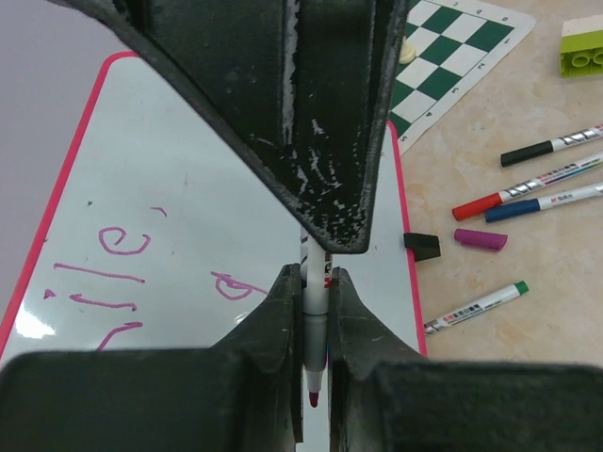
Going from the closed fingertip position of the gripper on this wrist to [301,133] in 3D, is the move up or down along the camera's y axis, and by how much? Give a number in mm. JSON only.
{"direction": "up", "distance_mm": 41}

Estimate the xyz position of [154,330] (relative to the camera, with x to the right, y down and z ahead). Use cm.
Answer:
(-9.2, 6.6, 26.0)

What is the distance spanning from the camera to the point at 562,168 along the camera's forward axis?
1.061 ft

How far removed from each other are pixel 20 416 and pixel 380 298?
301mm

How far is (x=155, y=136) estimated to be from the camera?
0.33 meters

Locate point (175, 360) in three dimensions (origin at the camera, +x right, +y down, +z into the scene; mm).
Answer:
(-11, 12, 35)

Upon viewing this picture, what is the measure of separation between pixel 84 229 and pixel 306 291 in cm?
21.5

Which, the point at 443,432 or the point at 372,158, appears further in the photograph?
the point at 372,158

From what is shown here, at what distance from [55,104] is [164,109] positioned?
0.30 meters

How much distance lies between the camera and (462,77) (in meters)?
0.43

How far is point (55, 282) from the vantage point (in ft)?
0.85

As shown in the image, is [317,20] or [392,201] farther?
[392,201]

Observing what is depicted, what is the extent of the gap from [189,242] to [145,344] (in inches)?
2.99

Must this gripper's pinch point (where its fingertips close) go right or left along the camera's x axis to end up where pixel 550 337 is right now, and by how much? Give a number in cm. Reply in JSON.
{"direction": "right", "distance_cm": 17.4}

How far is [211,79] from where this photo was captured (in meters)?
0.09

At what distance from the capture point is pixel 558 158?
33.7cm

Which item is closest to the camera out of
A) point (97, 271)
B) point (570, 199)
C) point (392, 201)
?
point (97, 271)

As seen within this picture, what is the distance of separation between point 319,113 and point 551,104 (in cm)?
36.2

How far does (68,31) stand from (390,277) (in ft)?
1.78

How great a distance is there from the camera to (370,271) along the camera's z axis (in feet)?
1.08

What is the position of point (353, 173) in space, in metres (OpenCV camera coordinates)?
(0.013, -0.013, 0.102)

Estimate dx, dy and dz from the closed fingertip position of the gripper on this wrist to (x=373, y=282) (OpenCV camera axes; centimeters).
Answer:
(5.2, 2.5, 17.5)

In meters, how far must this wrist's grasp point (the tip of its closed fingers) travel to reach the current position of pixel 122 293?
0.17

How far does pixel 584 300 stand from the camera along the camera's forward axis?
0.929 ft

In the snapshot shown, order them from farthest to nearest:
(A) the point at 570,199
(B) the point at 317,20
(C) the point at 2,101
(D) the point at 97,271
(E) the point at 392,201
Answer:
(C) the point at 2,101
(E) the point at 392,201
(A) the point at 570,199
(D) the point at 97,271
(B) the point at 317,20

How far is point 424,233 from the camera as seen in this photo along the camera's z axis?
1.228 ft

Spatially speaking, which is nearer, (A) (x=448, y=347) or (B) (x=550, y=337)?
(B) (x=550, y=337)
